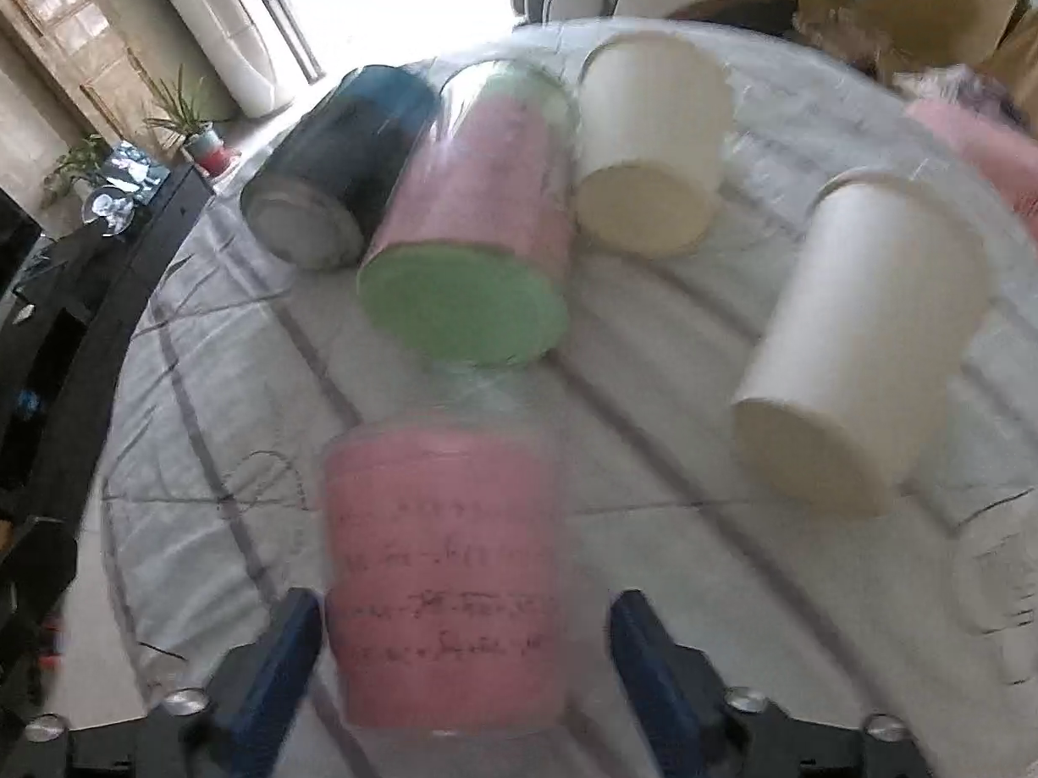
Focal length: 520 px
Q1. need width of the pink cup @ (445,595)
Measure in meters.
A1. Roughly 0.048 m.

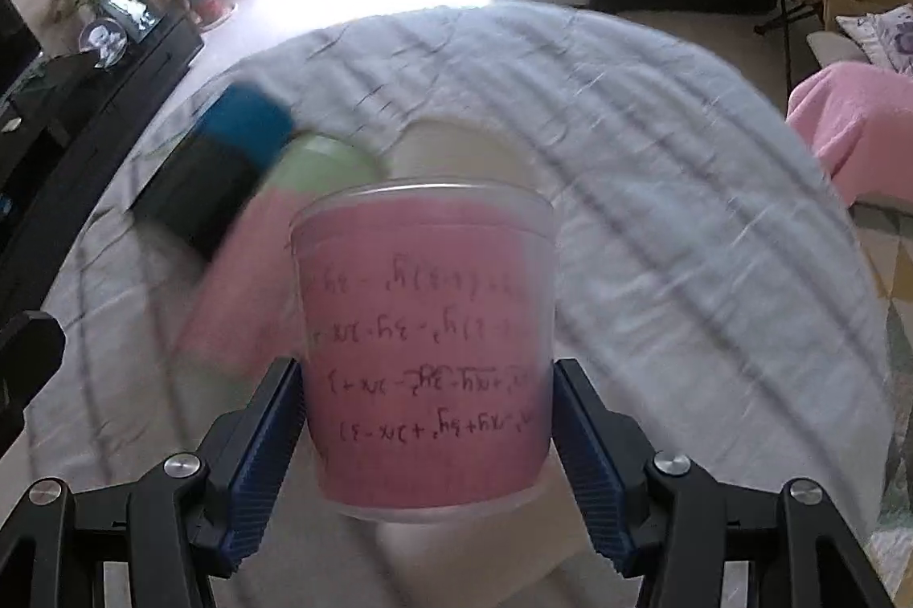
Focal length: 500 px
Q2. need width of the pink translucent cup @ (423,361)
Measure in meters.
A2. Roughly 0.053 m.

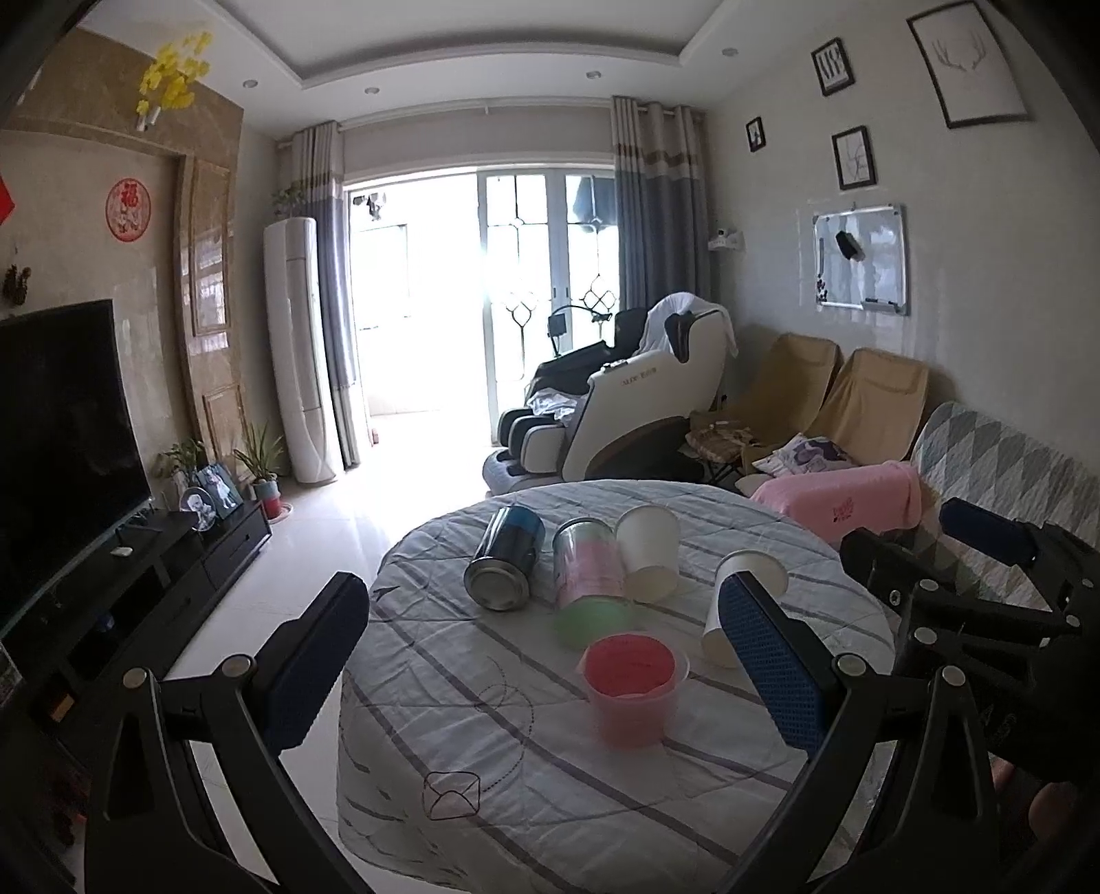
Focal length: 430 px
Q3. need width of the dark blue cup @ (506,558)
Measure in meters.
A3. Roughly 0.059 m.

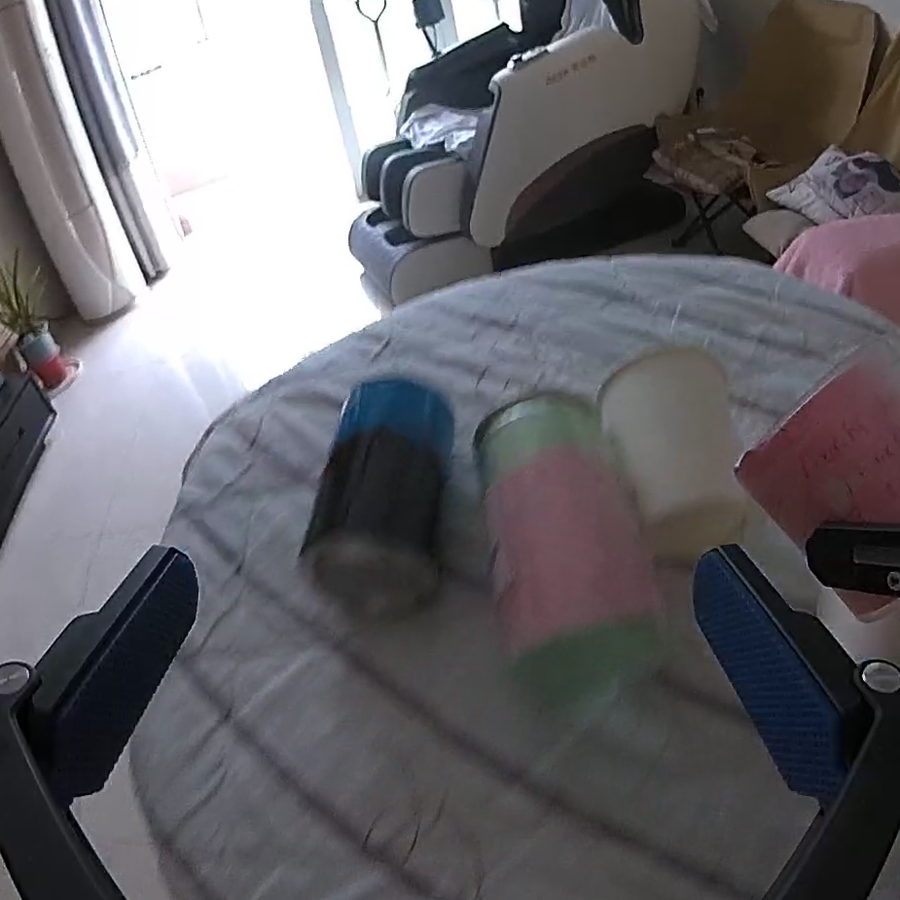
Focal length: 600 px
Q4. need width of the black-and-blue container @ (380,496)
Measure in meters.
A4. Roughly 0.058 m.

